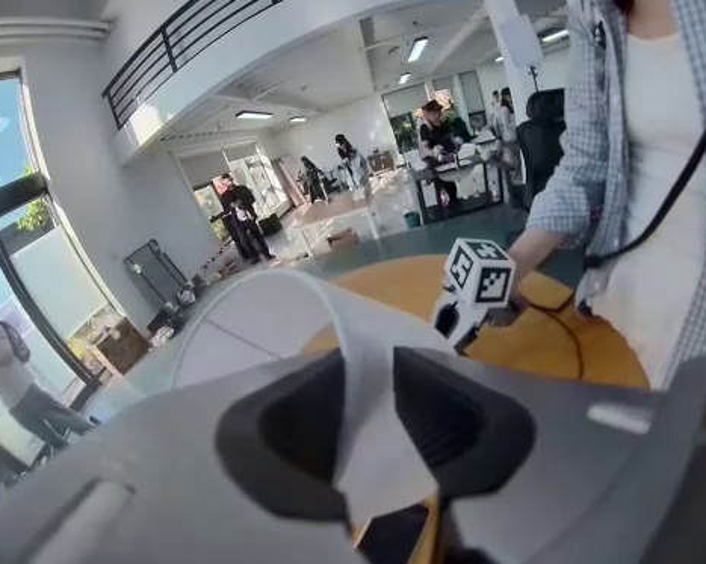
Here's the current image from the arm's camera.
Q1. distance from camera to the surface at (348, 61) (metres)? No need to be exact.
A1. 2.52 m

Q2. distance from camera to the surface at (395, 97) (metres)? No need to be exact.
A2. 4.48 m

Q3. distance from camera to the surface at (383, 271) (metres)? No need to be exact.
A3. 0.79 m

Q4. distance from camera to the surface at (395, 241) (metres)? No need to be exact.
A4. 2.53 m

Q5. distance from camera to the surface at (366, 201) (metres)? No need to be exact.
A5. 2.48 m

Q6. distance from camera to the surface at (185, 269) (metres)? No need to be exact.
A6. 3.23 m

